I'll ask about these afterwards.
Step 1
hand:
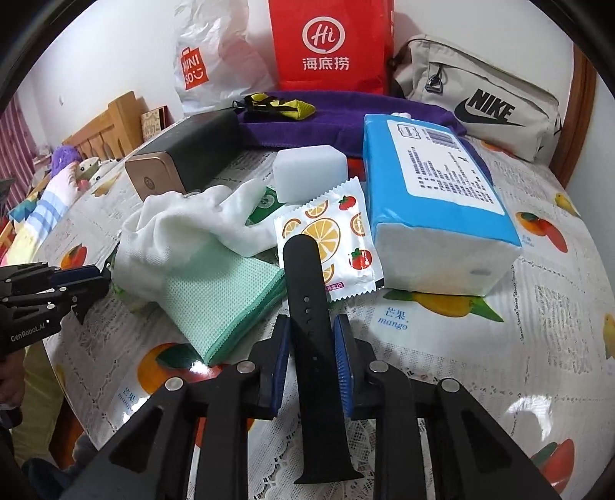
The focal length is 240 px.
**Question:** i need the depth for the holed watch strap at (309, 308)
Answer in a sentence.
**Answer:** The holed watch strap at (309, 308) sits about 11.4 centimetres away.

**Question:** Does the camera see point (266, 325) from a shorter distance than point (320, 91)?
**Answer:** yes

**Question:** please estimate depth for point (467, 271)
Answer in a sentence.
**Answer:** It's about 11.2 centimetres away.

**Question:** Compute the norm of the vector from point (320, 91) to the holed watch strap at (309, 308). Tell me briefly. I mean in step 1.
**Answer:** Roughly 41.3 centimetres.

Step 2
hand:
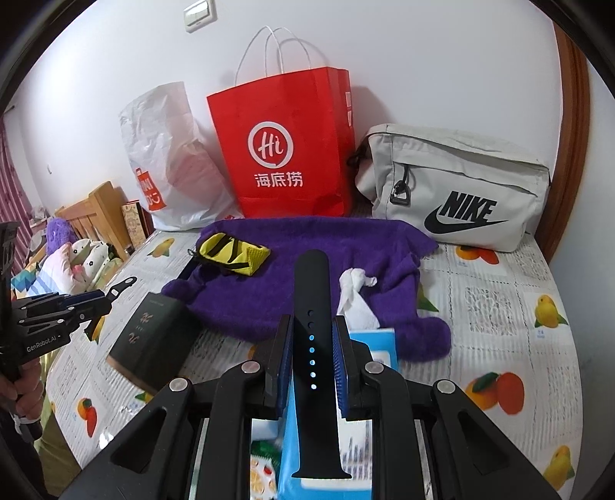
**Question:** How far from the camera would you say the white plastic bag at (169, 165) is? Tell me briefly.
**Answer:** Depth: 35.5 centimetres.

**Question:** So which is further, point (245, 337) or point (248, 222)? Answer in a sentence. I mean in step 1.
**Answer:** I'd go with point (248, 222).

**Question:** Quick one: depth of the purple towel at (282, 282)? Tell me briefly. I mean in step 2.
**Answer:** Maybe 33.4 centimetres.

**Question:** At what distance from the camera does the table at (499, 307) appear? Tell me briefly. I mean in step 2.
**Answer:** Maybe 24.7 centimetres.

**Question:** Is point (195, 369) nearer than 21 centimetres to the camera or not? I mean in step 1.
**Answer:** yes

